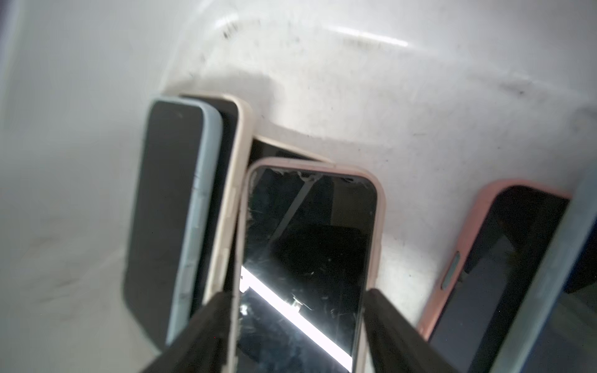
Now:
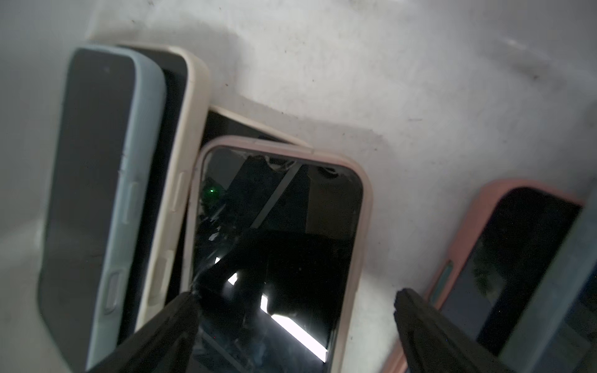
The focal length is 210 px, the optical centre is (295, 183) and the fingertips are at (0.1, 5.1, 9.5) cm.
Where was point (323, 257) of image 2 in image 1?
[348, 246]
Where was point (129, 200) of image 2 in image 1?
[200, 209]
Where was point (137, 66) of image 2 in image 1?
[205, 113]
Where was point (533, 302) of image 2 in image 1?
[533, 285]
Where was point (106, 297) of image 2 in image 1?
[182, 284]
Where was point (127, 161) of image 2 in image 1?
[199, 181]
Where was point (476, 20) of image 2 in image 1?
[464, 53]
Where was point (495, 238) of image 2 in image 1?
[496, 229]
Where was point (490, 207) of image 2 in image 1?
[488, 204]
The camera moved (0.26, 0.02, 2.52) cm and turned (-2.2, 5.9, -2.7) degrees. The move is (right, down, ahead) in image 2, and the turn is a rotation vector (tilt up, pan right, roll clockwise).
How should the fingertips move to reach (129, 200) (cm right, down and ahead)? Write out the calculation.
In image 1: (200, 209)
Lens distortion: small
Without the rotation = (200, 209) rotated by (2.2, -5.9, 2.7) degrees = (172, 197)
Parallax in x = 172 - 129 = 43 px
Pixels from centre = 172 - 295 = -123 px
Depth = (focal length * move right - pixels from centre * move ahead) / parallax = (210 * 0.26 - (-123) * 2.52) / 43 = (54.6 - (-309.96)) / 43 = 364.56 / 43 = 8.5 cm
Right of the camera = (x - centre x) * depth / focal length = (129 - 295) * 8.5 / 210 = -6.7 cm
Down from the camera = (y - centre y) * depth / focal length = (200 - 183) * 8.5 / 210 = 0.7 cm
From the fingertips = (right, down, depth) - fingertips = (-6.7, 0.7, 8.5) - (0.1, 5.1, 9.5) = (-6.8, -4.4, -1.0) cm
If I closed now, would that point be between the fingertips? no
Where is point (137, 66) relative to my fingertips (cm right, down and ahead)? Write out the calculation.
In image 1: (205, 113)
Lens distortion: small
Without the rotation = (205, 113) rotated by (2.2, -5.9, 2.7) degrees = (180, 95)
Parallax in x = 180 - 137 = 43 px
Pixels from centre = 180 - 295 = -115 px
Depth = (focal length * move right - pixels from centre * move ahead) / parallax = (210 * 0.26 - (-115) * 2.52) / 43 = (54.6 - (-289.8)) / 43 = 344.4 / 43 = 8.0 cm
Right of the camera: about -6.0 cm
Down from the camera: about -4.2 cm
From the fingertips = (right, down, depth) - fingertips = (-6.0, -4.2, 8.0) - (0.1, 5.1, 9.5) = (-6.1, -9.3, -1.5) cm
If I closed now, would that point be between the fingertips? no
